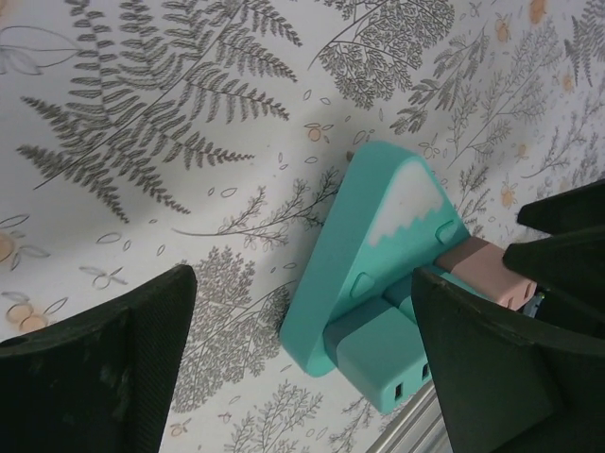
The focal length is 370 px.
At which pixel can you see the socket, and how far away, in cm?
(378, 245), 19.2 cm

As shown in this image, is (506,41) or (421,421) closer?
(506,41)

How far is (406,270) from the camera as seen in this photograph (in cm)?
21.5

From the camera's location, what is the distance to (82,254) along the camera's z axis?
163 millimetres

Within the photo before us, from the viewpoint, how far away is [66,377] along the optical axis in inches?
2.75

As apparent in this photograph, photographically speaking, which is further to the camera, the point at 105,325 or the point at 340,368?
the point at 340,368

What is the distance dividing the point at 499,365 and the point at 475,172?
0.785ft

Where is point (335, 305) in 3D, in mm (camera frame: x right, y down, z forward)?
(19, 41, 195)

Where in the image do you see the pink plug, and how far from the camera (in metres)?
[487, 269], 0.213 metres

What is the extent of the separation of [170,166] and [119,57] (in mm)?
49

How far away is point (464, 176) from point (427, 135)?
0.177ft

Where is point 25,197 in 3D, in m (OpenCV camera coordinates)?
(-0.110, -0.012, 0.148)

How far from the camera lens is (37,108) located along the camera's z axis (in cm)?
14.3

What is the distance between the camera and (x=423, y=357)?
6.95 inches

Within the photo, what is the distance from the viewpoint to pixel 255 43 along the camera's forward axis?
18.0 centimetres

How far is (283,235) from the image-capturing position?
21.3cm

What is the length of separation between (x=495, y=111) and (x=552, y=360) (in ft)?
0.886

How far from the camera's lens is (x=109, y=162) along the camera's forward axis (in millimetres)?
160

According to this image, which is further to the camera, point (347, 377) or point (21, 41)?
point (347, 377)
